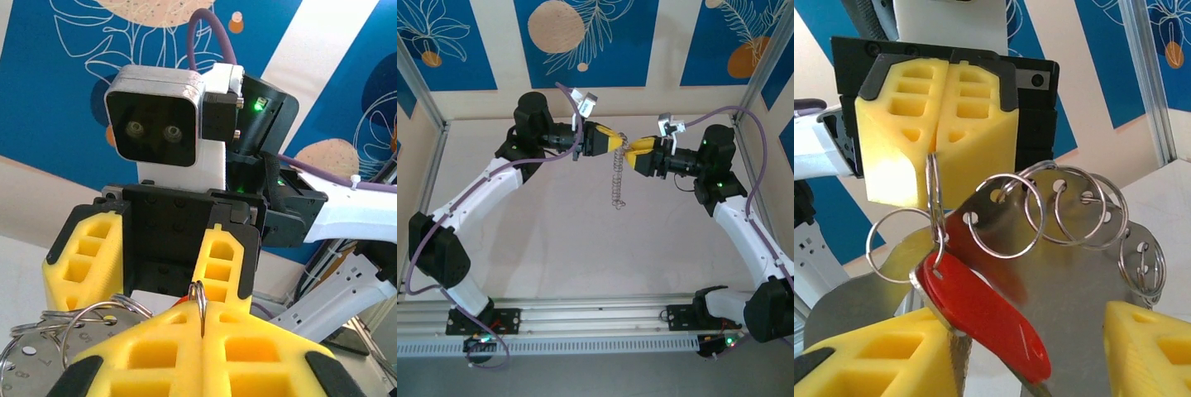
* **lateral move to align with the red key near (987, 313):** 12 mm to the left
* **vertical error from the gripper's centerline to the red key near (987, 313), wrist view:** 12 mm up
